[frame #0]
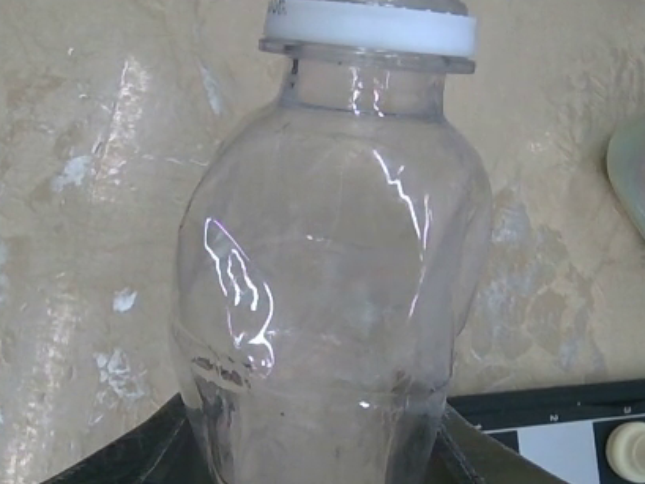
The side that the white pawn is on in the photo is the right.
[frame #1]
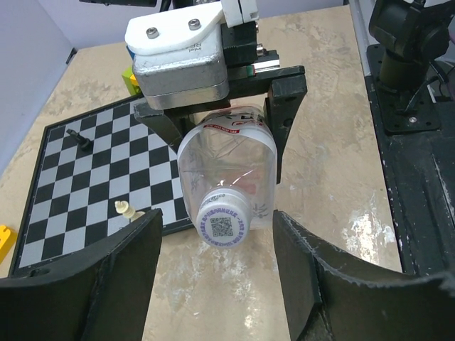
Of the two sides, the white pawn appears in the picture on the left.
